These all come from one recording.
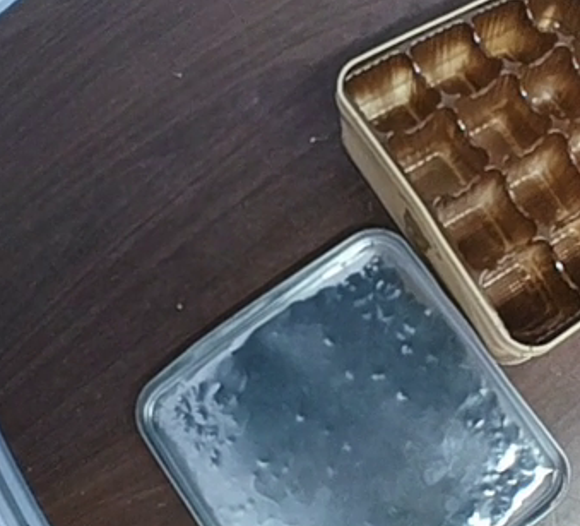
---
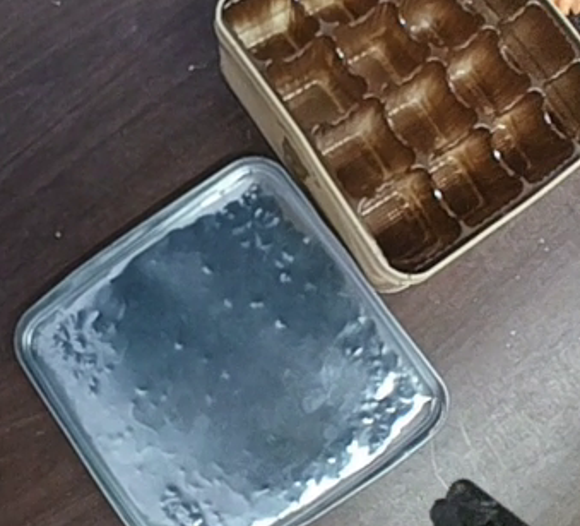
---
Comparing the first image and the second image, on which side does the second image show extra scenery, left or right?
right

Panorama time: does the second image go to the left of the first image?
no

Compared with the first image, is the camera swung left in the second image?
no

